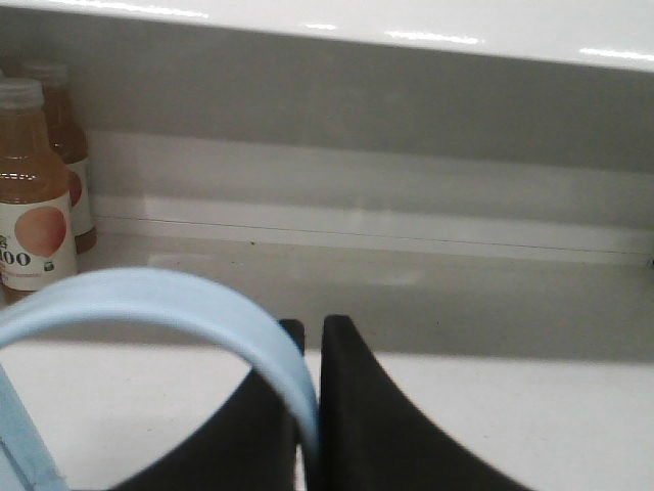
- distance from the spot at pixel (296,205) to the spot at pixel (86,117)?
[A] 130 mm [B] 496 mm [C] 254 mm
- [C]
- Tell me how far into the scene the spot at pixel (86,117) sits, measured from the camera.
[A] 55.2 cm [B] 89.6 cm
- [A]
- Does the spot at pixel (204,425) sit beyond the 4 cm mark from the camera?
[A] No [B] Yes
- [B]
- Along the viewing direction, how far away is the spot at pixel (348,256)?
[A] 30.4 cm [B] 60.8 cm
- [B]
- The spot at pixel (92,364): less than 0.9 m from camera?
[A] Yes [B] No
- [A]
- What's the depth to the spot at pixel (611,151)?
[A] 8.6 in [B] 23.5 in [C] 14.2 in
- [B]
